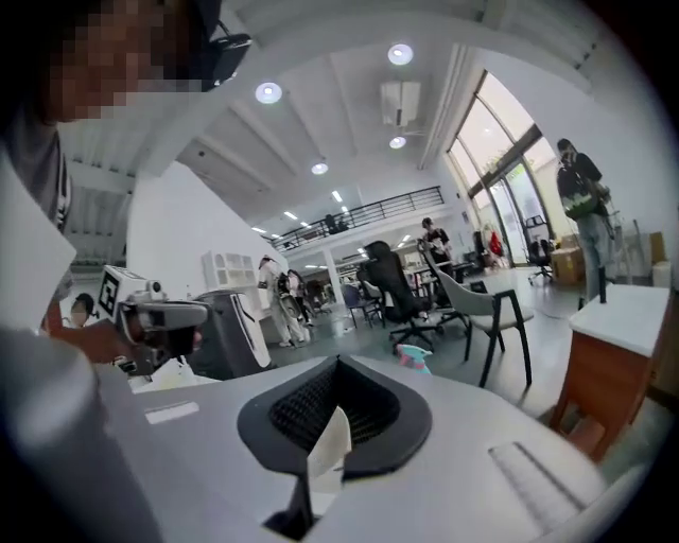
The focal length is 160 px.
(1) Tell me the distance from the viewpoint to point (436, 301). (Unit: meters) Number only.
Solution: 1.64
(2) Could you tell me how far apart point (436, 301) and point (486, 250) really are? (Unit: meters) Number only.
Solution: 4.15
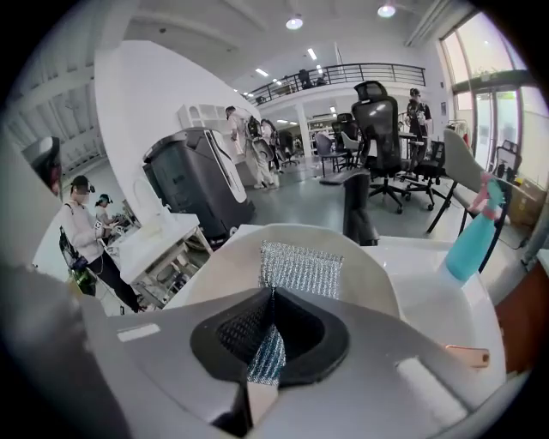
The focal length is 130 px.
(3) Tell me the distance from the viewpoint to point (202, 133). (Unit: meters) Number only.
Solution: 0.89
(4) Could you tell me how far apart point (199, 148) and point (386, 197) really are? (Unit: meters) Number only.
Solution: 2.08
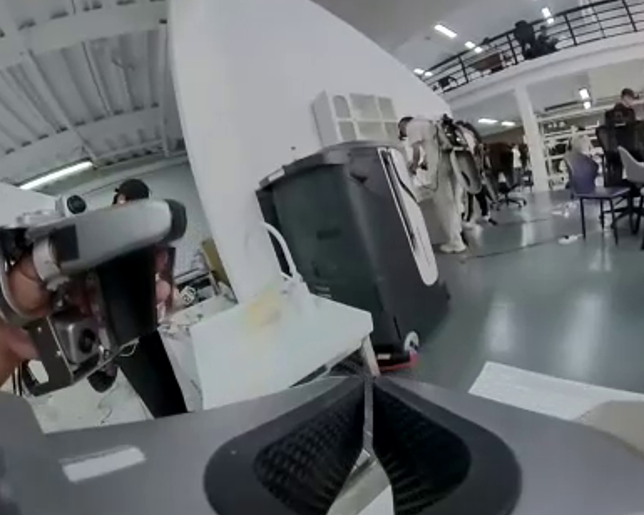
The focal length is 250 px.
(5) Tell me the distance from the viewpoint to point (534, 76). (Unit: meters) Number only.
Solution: 3.29
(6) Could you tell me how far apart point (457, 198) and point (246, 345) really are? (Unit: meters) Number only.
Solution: 2.32
